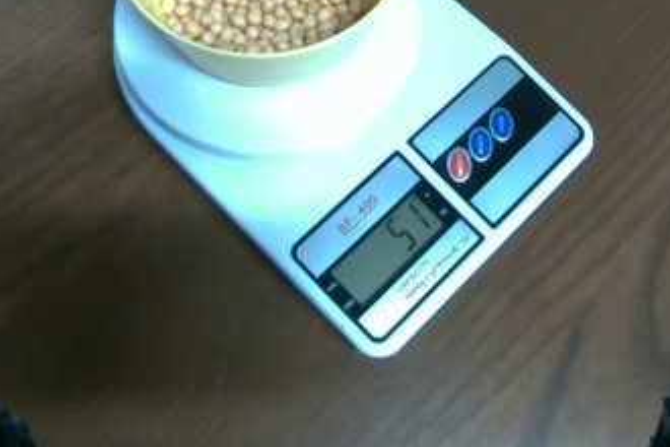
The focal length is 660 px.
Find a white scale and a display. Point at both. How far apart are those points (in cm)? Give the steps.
White scale: at (378, 165), depth ≈ 29.3 cm
Display: at (411, 226), depth ≈ 28.8 cm
Offset in the image plane ≈ 3.0 cm
Depth offset = 29.3 - 28.8 = 0.5 cm
Distance = √(offset in the image plane² + depth offset²) = √(3.0² + 0.5²) = 3.0 cm
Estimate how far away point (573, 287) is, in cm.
29.9
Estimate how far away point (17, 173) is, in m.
0.312
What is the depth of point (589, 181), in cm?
31.6
